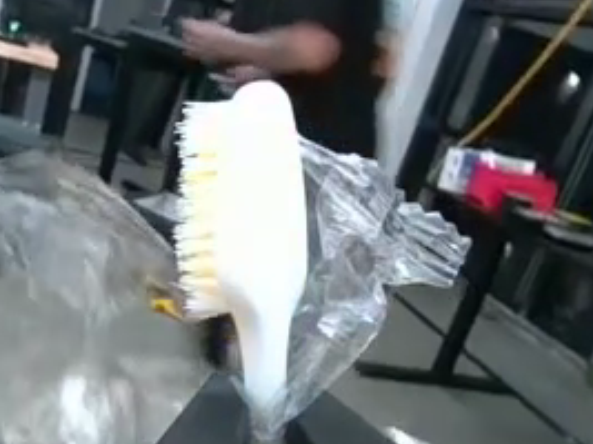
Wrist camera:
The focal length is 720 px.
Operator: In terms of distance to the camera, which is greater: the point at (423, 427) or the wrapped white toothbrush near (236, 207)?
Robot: The point at (423, 427)
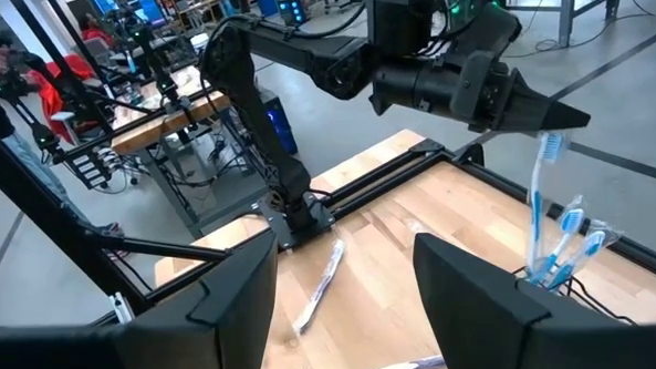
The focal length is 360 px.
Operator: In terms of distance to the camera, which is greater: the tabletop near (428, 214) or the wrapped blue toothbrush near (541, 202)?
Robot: The tabletop
